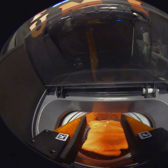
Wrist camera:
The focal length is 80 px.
### Tell me how far into the scene the spot at pixel (54, 96) sits, measured from the camera. Roughly is fine. Use a full sentence.
Measured from the camera, the spot at pixel (54, 96) is 218 mm away.

### If I'm looking through this camera, how far away is the spot at pixel (90, 79)? Roughly is fine. Use a full sentence.
Along the camera's viewing axis, the spot at pixel (90, 79) is 171 mm out.

### Give me the range from the camera to the spot at pixel (61, 77). Roughly is fine. Use a full sentence.
The spot at pixel (61, 77) is at a depth of 199 mm.

### Please tell me the depth of the spot at pixel (51, 67) as seen from the camera. Roughly is fine. Use a full sentence.
In this image, the depth of the spot at pixel (51, 67) is roughly 188 mm.

